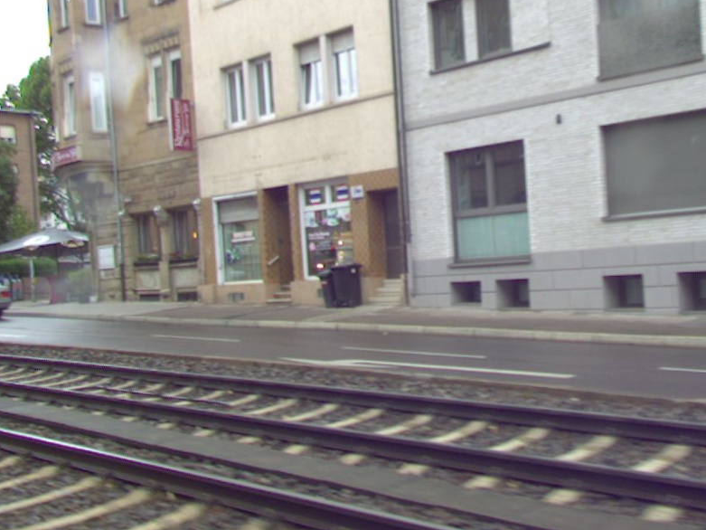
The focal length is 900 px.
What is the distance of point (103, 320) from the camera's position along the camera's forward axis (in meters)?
26.2

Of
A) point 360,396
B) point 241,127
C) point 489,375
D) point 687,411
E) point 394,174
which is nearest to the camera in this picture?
point 687,411

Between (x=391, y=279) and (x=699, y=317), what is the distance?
855 centimetres

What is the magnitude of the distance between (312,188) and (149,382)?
1267cm

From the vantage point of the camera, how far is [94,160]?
30714mm

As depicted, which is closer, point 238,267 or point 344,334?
point 344,334

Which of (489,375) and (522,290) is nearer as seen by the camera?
(489,375)

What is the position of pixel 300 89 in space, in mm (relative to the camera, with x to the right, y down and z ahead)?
(-1329, -4530, 24209)

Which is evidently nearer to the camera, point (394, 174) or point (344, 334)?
point (344, 334)

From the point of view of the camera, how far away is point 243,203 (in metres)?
26.3

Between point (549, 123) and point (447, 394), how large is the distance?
33.9ft

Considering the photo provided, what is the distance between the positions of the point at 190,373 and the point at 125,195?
1935 cm

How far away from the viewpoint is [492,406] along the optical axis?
7.93 meters

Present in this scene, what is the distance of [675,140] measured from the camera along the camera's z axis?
16.3 meters

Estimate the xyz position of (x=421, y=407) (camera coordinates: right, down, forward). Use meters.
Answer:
(0.68, 1.34, 8.65)

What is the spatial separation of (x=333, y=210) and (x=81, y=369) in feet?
35.9

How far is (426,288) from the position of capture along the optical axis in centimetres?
2075

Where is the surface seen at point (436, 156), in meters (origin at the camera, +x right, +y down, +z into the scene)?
(1.92, -2.38, 20.38)

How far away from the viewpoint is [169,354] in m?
15.1

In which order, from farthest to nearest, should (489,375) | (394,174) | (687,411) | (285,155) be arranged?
(285,155), (394,174), (489,375), (687,411)

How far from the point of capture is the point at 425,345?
14873mm

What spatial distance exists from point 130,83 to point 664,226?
1947 cm

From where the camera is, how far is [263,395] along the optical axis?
10.3 m
